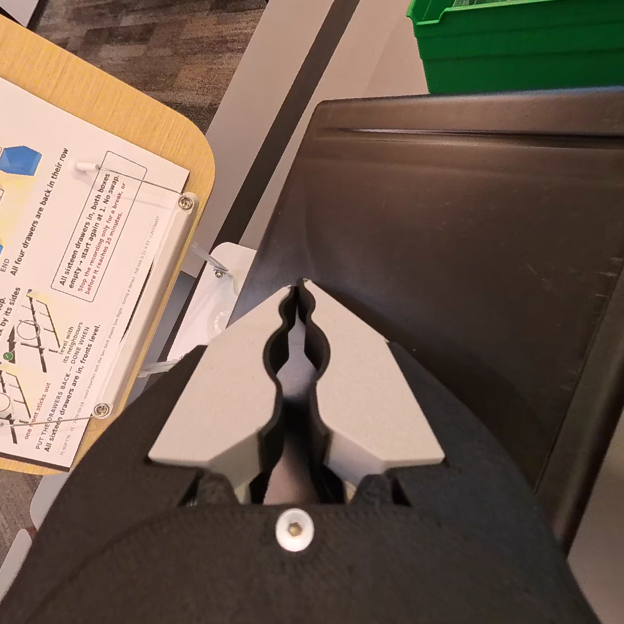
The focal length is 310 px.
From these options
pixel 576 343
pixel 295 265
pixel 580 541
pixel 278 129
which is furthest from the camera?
pixel 278 129

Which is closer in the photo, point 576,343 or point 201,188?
point 576,343

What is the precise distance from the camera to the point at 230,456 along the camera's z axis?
64mm

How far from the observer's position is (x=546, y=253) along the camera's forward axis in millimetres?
115

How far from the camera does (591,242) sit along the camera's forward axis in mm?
111

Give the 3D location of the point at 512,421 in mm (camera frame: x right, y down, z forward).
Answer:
(68, 38, 108)

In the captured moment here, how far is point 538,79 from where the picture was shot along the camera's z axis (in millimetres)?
320

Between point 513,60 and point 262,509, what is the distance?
42.8cm

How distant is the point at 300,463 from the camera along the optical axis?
132 mm

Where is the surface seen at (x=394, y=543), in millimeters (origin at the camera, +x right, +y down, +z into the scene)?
(12, 36, 48)

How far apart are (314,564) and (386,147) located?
161mm

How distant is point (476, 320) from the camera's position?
11.8cm

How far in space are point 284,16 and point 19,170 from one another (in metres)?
0.52

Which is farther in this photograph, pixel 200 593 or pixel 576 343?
pixel 576 343

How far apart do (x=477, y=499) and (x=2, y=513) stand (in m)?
2.59

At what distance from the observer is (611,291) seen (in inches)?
4.16

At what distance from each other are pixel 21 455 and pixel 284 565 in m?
0.32

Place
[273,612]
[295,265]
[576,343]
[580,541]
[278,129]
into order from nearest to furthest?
[273,612] → [576,343] → [295,265] → [580,541] → [278,129]

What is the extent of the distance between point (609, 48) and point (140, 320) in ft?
1.49

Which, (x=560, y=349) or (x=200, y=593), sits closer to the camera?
(x=200, y=593)

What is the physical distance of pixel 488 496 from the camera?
58mm

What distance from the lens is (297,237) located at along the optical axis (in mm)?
161

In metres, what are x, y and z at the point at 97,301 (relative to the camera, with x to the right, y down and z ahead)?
(-0.186, -0.009, 0.254)
